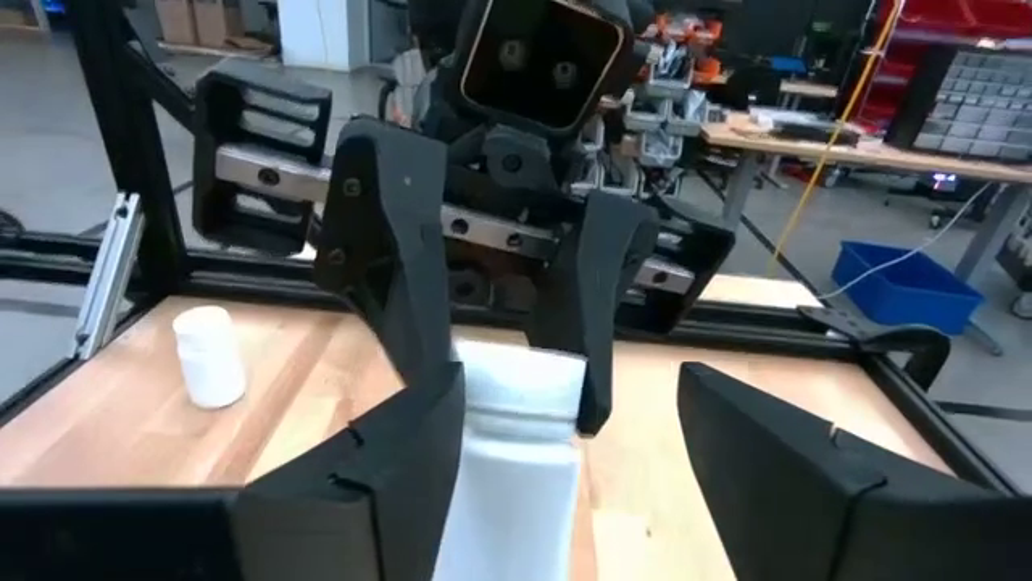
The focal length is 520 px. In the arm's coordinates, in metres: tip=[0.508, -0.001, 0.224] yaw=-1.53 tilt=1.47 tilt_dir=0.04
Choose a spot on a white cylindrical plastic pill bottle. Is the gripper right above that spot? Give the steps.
White cylindrical plastic pill bottle: at (513, 452)
Where the gripper would land: (560, 429)
Gap right in the picture ≈ -0.010 m
Gap up in the picture ≈ -0.004 m
Picture right, in the arm's axes = (cos(yaw), sin(yaw)) = (cos(-1.53), sin(-1.53)) = (0.041, -0.999)
Picture up, in the arm's axes = (-sin(yaw), cos(yaw)) = (0.999, 0.041)
Move = gap right · picture right + gap up · picture up = -0.010 · (0.041, -0.999) + (-0.004) · (0.999, 0.041) = (-0.004, 0.010) m
Goal = tip + move = (0.508, -0.001) + (-0.004, 0.010) = (0.504, 0.009) m
Length of the move = √((-0.004)² + 0.010²) = 0.011 m
Lined up (within 0.02 m)? 0.011 < 0.02, so yes
